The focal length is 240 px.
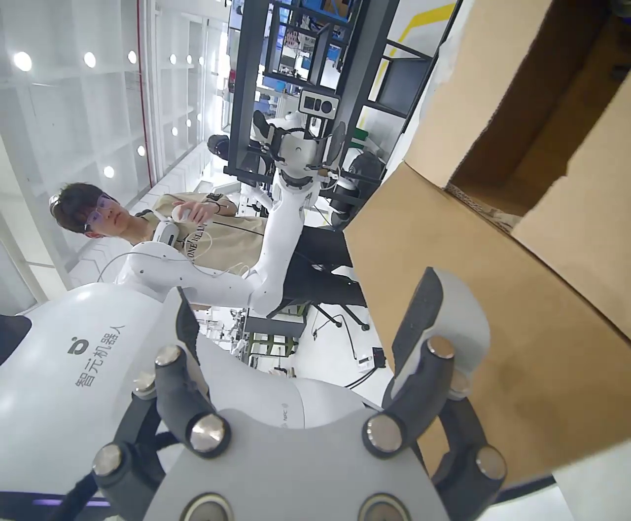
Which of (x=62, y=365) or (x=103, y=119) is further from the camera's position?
(x=103, y=119)

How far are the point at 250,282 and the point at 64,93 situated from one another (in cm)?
425.9

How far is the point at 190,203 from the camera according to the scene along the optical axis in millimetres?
916

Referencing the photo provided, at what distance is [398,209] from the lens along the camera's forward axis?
0.887 ft

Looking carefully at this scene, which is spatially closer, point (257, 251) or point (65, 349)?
point (65, 349)

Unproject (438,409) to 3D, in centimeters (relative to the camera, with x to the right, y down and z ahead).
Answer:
(3.6, 4.2, 6.4)

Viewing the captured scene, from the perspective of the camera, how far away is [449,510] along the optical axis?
0.050 metres

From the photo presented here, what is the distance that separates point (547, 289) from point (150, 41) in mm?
5691

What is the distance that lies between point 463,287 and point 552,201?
106mm

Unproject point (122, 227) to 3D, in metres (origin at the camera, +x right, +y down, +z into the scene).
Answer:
(-0.693, -0.109, 0.852)

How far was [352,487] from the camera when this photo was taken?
0.049 metres

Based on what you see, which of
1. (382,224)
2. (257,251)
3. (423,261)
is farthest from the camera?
(257,251)

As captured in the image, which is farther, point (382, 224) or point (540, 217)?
point (382, 224)

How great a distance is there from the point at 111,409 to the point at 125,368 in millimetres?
40

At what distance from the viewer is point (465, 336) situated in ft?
0.252

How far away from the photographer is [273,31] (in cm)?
124.4

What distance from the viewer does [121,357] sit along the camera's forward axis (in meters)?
0.253

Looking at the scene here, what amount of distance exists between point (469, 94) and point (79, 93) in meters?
4.777

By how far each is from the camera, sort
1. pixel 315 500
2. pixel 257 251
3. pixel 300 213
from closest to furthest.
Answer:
pixel 315 500 < pixel 300 213 < pixel 257 251

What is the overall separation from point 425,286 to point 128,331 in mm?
331

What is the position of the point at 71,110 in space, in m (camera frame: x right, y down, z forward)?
(-3.222, -1.982, 2.898)

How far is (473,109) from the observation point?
195 millimetres

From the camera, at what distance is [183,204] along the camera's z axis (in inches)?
35.71
